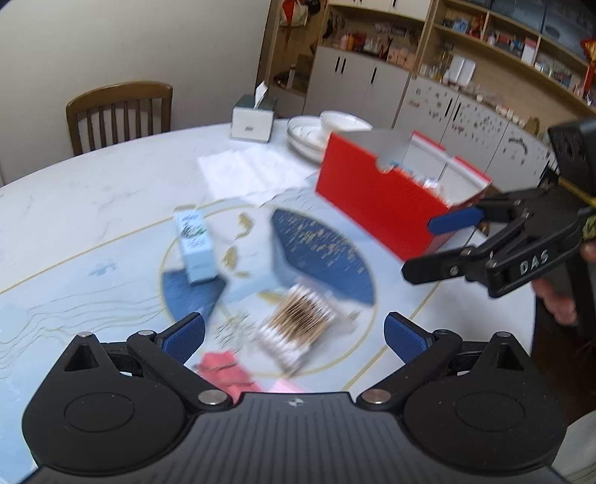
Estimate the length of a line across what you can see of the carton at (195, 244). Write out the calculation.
Actual size: about 3.5 cm
Endpoints: (179, 247), (213, 241)
Apparent size = sqrt((213 - 179)^2 + (247 - 241)^2) = 35 px
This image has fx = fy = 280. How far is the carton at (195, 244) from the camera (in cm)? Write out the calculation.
Distance = focal length * actual size / apparent size = 280 * 3.5 / 35 = 28.0 cm
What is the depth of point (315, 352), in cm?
24.5
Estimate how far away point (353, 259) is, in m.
0.350
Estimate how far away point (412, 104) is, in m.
1.765
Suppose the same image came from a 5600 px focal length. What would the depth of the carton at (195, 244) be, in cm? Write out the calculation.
Distance = focal length * actual size / apparent size = 5600 * 3.5 / 35 = 560.0 cm
